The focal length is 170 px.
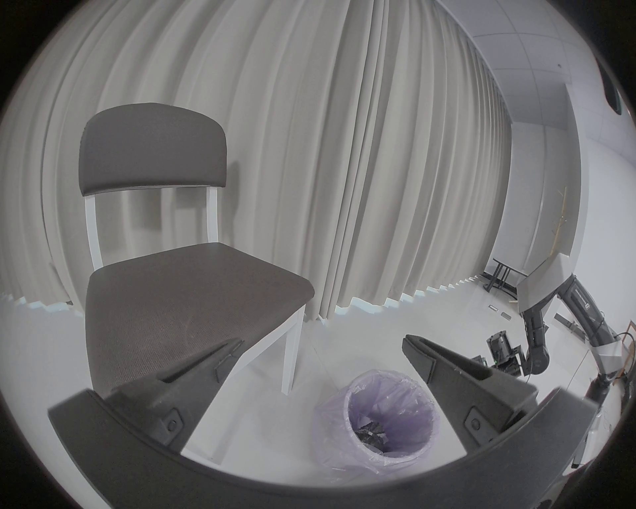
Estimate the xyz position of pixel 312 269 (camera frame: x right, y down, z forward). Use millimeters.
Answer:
(-20, 62, 773)

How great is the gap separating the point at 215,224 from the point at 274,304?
14.80 inches

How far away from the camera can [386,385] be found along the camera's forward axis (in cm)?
35.3

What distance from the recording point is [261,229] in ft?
2.07

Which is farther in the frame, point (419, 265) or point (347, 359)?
point (419, 265)

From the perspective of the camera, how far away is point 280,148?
0.57m

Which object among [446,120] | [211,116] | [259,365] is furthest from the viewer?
[446,120]

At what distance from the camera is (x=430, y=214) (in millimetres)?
1023

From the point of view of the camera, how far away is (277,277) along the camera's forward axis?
33.9cm

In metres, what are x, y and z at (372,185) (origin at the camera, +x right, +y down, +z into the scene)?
(0.262, -0.332, 0.756)

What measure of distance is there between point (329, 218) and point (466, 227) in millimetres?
1458

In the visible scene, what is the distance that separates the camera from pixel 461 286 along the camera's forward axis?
5.594ft

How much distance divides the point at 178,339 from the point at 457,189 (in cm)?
160.5

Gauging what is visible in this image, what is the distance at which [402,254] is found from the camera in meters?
1.02

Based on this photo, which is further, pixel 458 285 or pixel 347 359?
pixel 458 285

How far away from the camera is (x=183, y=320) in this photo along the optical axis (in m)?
0.17

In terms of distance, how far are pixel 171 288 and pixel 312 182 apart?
1.821 feet

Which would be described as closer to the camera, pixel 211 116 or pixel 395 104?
pixel 211 116

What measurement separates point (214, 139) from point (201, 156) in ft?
0.21

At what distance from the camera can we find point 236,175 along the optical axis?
53.7 cm

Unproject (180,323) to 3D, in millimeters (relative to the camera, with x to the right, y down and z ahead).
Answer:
(-168, 83, 169)

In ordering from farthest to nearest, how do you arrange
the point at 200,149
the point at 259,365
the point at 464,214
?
the point at 464,214
the point at 259,365
the point at 200,149

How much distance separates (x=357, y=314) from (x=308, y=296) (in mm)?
766
